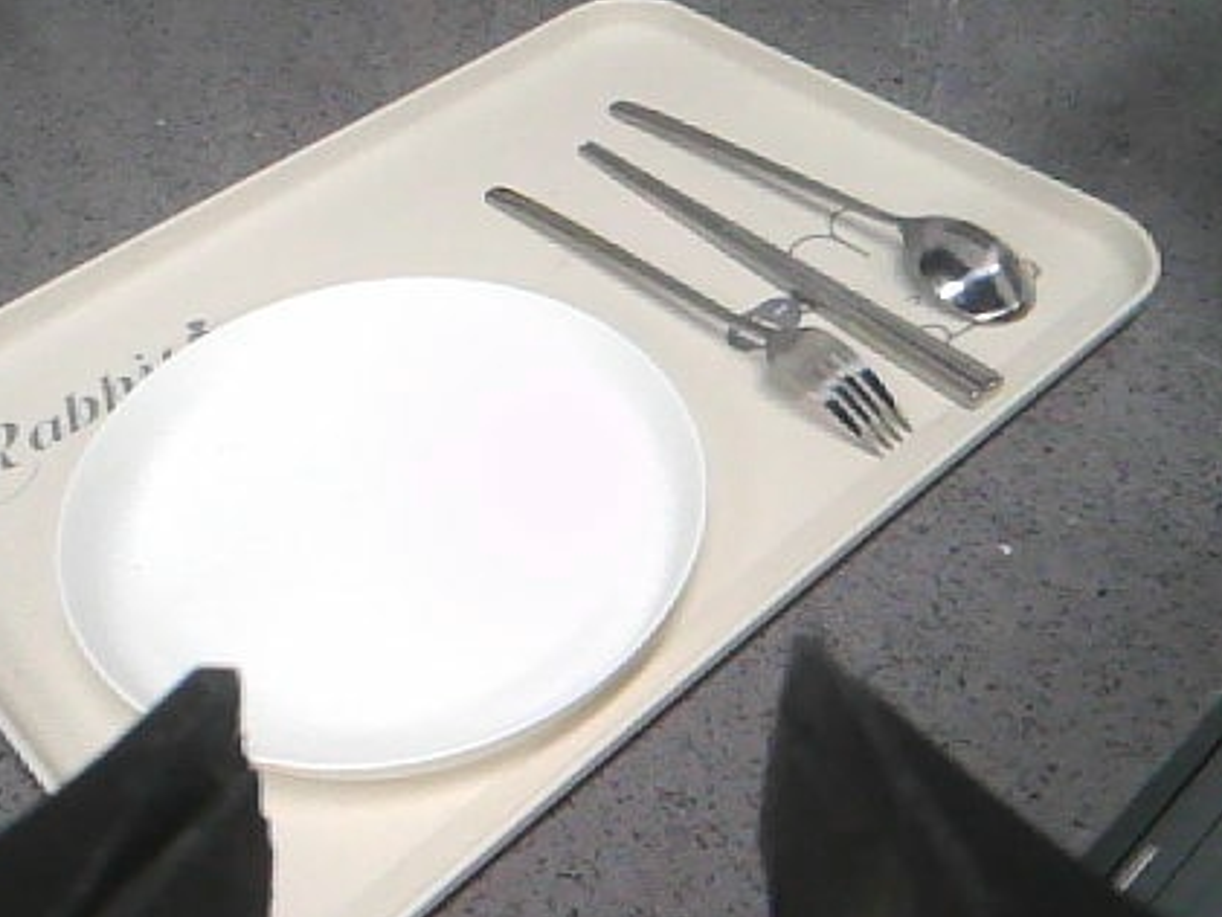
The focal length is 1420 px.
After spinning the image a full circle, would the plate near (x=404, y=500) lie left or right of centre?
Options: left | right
left
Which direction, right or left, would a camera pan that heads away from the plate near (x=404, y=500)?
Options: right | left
right
